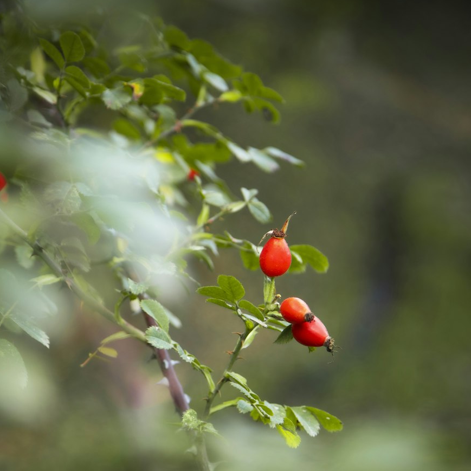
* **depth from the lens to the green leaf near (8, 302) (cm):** 25.5
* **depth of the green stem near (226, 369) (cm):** 25.0
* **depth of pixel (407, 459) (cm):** 18.9
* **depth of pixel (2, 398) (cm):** 22.7
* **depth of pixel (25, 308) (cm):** 26.0
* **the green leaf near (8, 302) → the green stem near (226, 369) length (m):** 0.086
